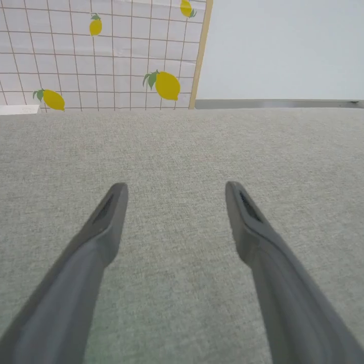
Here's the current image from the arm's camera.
depth to the broad grey upholstered cushion @ (167, 151) (millimetres)	207
est. distance the spot at pixel (189, 126) to the broad grey upholstered cushion @ (167, 151) (millimetres)	55
3D distance between the spot at pixel (271, 217) and the spot at pixel (44, 185) (millimetres)	148
Euclidean distance the spot at pixel (355, 234) to the spot at pixel (59, 36) (millimetres)	658
farther object (the spot at pixel (263, 120) | the spot at pixel (271, 217))	spot at pixel (263, 120)
the spot at pixel (44, 185) z-depth (millimetres)	155
